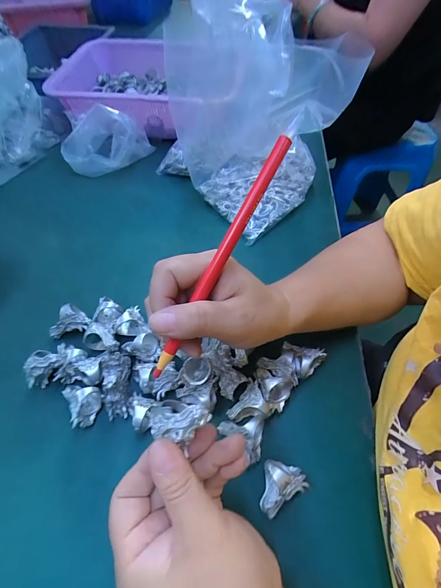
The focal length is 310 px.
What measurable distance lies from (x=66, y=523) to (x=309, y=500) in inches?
7.21

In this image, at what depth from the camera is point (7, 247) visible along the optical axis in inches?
15.55

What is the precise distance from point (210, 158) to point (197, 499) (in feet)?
1.370

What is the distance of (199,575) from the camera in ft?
0.467

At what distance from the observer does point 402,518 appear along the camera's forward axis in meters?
0.187

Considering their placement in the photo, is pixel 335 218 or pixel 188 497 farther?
pixel 335 218

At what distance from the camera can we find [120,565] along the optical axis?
0.155 m

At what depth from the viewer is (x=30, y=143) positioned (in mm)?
505

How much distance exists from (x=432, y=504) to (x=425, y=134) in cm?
97.0

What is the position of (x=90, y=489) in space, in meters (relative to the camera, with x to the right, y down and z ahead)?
(-0.101, 0.152, 0.238)

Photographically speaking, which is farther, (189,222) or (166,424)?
(189,222)

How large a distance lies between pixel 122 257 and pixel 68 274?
0.065 meters

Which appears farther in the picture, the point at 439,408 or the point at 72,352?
the point at 72,352

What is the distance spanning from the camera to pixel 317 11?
58.1cm

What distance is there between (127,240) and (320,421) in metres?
0.310

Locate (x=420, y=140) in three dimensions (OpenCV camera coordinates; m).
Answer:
(0.541, -0.414, 0.827)

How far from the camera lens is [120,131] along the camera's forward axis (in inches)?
17.43

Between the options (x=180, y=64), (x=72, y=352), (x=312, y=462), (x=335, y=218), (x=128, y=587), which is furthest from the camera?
(x=180, y=64)

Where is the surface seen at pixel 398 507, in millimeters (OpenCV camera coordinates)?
(112, 134, 193)

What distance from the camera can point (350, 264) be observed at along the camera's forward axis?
0.274 metres

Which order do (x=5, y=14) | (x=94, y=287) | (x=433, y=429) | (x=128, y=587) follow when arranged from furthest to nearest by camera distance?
(x=5, y=14), (x=94, y=287), (x=433, y=429), (x=128, y=587)

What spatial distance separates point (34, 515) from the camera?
0.229 metres

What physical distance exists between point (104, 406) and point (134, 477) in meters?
0.114
